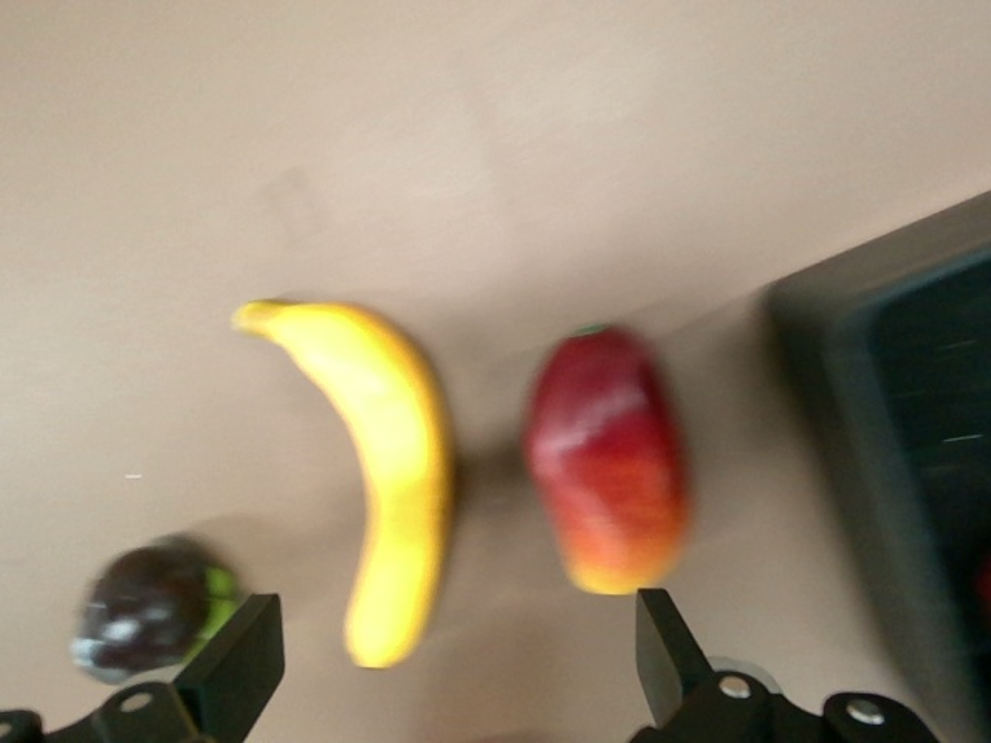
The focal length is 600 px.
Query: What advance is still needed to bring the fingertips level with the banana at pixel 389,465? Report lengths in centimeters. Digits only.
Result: 9.7
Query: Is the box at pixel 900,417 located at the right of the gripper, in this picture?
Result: yep
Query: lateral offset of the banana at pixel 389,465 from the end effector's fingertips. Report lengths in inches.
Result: 1.5 left
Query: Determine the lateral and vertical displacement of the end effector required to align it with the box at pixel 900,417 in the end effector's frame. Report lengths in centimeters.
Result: 19.4 right, 3.5 up
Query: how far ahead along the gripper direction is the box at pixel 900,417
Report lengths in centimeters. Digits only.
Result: 11.3
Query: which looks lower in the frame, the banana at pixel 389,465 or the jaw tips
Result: the jaw tips
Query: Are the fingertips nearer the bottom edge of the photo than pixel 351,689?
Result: nope
